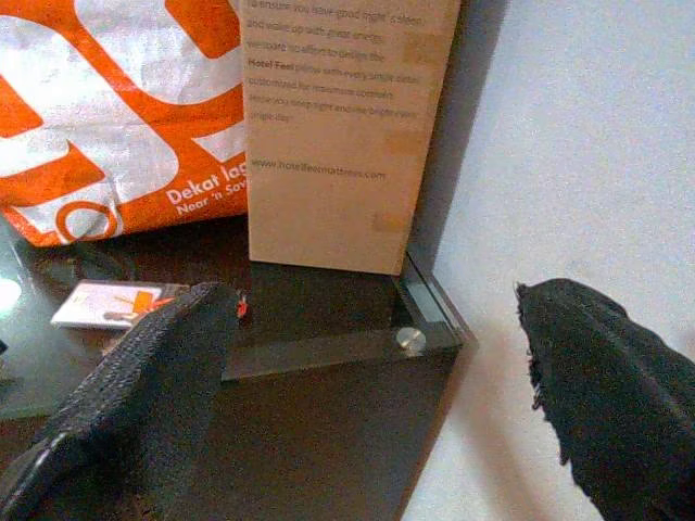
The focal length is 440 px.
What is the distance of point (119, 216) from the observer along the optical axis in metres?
0.44

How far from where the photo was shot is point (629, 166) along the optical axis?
9.83 inches

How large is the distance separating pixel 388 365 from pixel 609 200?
0.22 m

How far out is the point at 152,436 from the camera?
64mm

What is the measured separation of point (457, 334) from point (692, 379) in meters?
0.36

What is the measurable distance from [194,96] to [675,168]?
1.190 ft

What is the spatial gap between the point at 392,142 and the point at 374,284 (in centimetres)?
15.0

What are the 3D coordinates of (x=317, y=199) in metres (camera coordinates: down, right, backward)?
(-0.052, -0.027, -0.405)

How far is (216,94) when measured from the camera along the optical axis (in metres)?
0.40

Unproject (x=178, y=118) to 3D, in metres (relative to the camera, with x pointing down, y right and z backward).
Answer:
(-0.125, -0.154, -0.400)

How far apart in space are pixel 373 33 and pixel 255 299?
0.25 meters

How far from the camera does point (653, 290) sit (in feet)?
0.79

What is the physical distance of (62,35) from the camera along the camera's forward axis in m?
0.35

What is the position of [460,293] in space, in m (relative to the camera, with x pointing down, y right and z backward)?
(0.038, 0.114, -0.441)

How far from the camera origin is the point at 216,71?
1.278ft

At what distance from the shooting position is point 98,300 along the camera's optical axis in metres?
0.39

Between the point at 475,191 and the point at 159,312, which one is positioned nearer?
the point at 159,312

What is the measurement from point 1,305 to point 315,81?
1.079 ft

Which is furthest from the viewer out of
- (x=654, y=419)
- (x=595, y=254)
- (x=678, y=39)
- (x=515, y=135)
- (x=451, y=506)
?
(x=451, y=506)

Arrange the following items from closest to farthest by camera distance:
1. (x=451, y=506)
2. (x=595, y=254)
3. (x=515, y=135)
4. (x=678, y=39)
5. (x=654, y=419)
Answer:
(x=654, y=419) < (x=678, y=39) < (x=595, y=254) < (x=515, y=135) < (x=451, y=506)

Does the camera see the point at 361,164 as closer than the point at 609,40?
No

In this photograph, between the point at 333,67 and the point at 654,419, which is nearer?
the point at 654,419

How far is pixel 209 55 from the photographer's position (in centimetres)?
38.0
